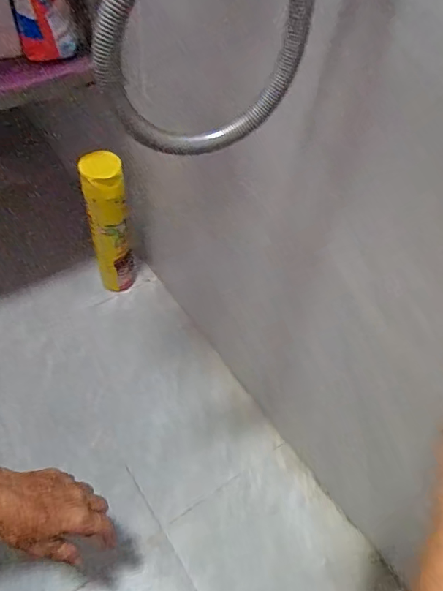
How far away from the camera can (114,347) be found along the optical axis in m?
0.848

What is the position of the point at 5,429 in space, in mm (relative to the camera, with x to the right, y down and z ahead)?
(-334, 207, 728)

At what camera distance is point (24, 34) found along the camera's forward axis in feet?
1.900

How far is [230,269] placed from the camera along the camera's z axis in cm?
81.5

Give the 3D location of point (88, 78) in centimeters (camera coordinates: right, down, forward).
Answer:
(-17.8, -29.0, 63.0)

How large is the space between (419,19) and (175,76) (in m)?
0.375

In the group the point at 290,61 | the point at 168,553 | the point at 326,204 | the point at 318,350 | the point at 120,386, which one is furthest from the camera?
the point at 120,386

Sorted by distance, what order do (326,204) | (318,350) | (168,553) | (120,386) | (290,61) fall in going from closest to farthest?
(290,61) → (326,204) → (168,553) → (318,350) → (120,386)

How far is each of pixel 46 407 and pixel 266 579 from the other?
0.421 m

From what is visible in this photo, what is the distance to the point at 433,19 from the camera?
0.357 metres

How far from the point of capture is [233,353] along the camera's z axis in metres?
0.813

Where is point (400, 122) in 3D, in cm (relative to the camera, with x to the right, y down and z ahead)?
(17.1, -16.4, 44.8)

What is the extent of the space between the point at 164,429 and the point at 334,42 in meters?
0.605

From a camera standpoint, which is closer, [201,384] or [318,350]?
[318,350]

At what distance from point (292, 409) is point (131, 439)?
0.263 metres

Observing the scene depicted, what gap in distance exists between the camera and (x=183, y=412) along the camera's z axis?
782 millimetres

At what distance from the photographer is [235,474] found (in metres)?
0.731

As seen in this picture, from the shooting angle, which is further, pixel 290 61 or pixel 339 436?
pixel 339 436

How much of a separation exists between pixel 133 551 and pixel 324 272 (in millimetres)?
467

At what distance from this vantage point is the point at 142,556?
645 millimetres

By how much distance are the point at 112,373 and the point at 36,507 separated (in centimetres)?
40.5

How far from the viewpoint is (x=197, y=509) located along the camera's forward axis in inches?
27.48

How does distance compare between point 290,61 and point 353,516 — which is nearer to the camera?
point 290,61
